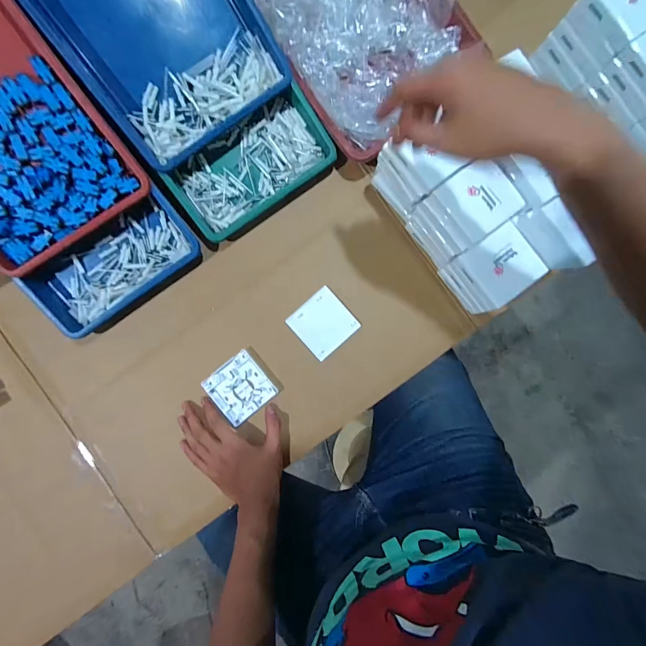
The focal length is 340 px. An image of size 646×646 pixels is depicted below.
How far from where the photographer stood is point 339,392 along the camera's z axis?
61.8 centimetres

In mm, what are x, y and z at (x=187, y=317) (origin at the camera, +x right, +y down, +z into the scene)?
(-227, -9, 571)

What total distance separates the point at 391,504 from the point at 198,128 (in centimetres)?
60.7

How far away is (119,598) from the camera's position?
1.215m

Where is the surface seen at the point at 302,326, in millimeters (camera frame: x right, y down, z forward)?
(-34, 6, 545)

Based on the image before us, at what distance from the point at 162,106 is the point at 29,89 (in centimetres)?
15.4

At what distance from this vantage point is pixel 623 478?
124.5 cm

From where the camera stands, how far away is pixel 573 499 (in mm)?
1302

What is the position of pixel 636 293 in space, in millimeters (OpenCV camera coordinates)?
(275, -26, 298)

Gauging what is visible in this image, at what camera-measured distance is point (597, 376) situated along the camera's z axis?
4.115ft

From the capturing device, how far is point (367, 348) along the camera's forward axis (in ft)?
2.035

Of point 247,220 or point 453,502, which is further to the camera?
point 247,220

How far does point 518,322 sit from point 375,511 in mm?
1101

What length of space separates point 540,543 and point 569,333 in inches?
41.74

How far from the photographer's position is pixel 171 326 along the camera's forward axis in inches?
22.33

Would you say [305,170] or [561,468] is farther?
[561,468]

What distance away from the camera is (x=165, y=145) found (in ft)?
1.585

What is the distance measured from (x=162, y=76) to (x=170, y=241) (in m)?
0.222

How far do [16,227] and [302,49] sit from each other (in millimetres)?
481

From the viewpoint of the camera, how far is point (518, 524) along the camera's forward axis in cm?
45.7

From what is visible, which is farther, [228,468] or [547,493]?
[547,493]
